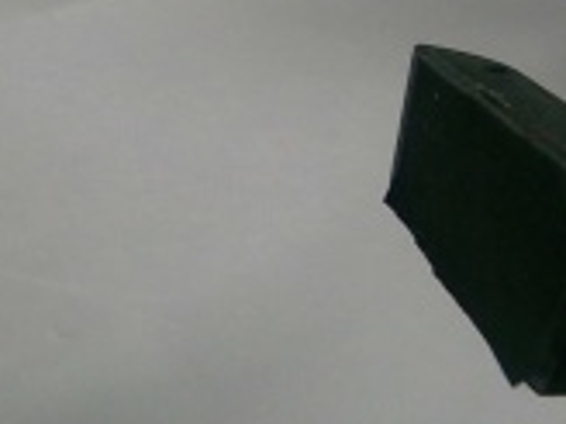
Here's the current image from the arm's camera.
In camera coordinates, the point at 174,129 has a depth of 22 cm.
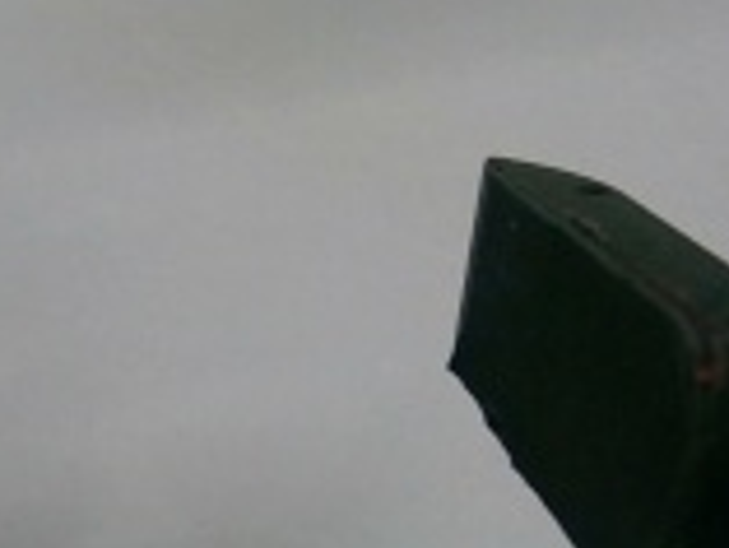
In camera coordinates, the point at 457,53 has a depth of 28 cm.
